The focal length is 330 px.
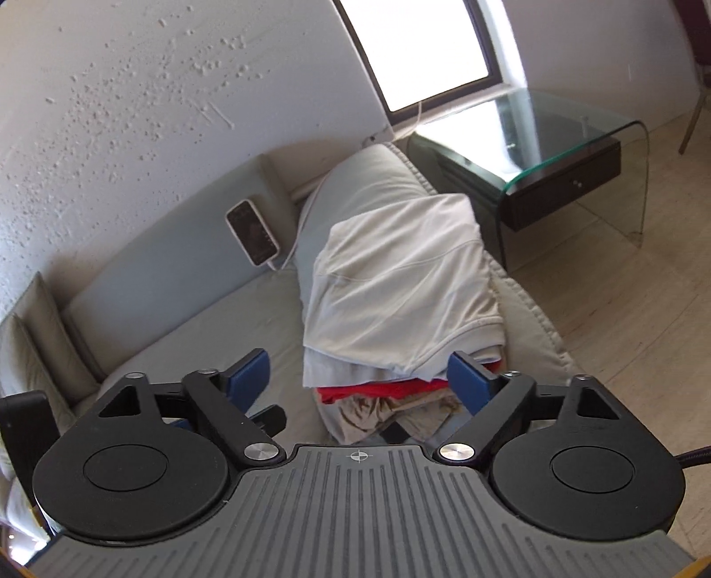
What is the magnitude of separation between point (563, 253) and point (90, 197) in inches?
56.14

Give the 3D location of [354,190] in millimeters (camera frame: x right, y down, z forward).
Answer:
(-19, -184, 652)

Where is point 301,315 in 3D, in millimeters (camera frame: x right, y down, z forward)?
(-116, 61, 612)

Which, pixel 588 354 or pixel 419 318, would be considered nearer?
pixel 419 318

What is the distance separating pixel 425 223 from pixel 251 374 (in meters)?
0.33

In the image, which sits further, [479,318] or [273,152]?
[273,152]

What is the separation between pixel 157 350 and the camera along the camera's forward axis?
2.456ft

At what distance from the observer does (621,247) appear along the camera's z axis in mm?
764

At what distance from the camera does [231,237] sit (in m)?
0.76

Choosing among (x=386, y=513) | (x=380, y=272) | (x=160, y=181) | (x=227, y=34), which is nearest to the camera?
(x=386, y=513)

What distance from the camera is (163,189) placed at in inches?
30.78

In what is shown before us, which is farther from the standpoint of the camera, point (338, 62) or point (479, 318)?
point (338, 62)

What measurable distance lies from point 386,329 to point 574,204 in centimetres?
98.8

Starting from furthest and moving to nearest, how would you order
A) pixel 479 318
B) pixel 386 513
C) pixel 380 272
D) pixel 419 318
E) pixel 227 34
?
pixel 227 34 → pixel 380 272 → pixel 419 318 → pixel 479 318 → pixel 386 513

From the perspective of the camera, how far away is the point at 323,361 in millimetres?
341

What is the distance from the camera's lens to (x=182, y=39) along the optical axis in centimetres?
56.8

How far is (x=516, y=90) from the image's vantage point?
0.86 metres

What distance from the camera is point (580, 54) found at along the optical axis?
2.453 feet

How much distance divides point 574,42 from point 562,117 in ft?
1.45

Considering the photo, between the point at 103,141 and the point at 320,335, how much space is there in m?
0.86

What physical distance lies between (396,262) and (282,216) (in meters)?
0.47

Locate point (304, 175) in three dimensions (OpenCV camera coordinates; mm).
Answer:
(-164, -293, 873)

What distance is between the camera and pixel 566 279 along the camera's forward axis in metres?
0.79
